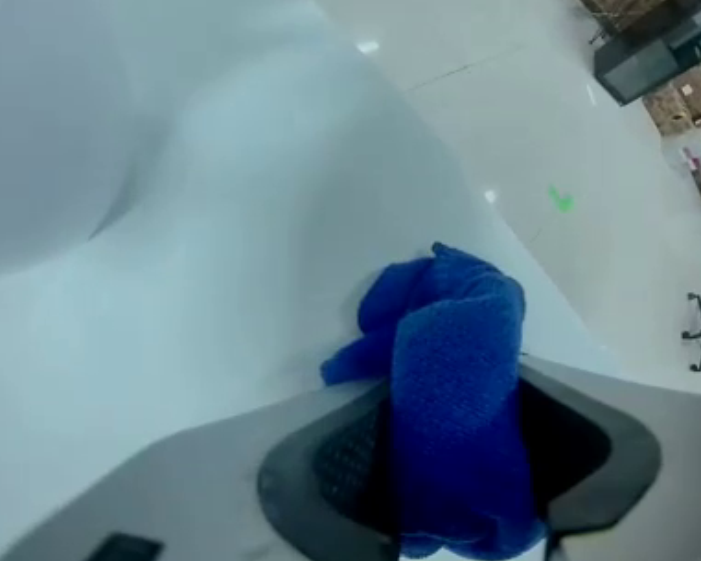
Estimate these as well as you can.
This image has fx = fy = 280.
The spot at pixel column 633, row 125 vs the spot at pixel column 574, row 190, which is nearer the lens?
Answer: The spot at pixel column 574, row 190
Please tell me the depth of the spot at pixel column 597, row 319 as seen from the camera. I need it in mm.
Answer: 973mm
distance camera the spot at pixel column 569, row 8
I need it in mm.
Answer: 1132mm
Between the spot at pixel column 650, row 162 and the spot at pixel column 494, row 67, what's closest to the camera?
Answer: The spot at pixel column 494, row 67
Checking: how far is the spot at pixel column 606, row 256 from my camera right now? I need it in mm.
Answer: 999mm
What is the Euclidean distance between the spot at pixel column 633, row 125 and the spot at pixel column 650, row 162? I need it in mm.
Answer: 333mm
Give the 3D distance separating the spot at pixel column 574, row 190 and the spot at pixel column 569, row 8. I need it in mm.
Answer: 2035mm
